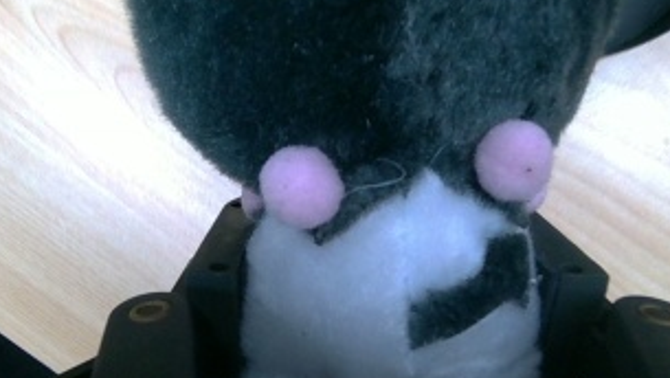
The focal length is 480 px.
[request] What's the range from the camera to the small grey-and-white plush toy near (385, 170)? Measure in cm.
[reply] About 6.7 cm.
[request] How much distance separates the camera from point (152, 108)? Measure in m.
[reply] It's roughly 0.213 m from the lens.
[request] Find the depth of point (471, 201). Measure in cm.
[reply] Its depth is about 7.0 cm.
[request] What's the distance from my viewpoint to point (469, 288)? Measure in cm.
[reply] Approximately 6.9 cm.
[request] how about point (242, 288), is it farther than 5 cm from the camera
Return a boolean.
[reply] true
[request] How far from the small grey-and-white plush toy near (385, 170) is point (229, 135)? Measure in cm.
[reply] Just about 2.3 cm.
